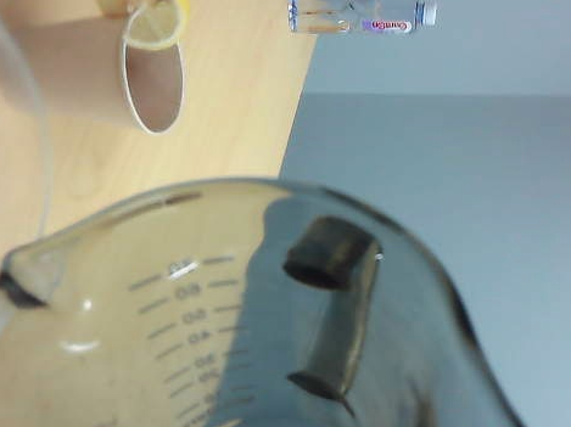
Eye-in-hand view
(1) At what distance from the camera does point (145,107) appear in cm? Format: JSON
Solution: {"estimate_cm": 38.0}
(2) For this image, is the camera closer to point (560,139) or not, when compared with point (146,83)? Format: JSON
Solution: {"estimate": false}
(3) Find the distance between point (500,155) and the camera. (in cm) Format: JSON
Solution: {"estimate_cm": 230.3}
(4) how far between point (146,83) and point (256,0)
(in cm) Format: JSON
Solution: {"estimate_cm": 44.4}
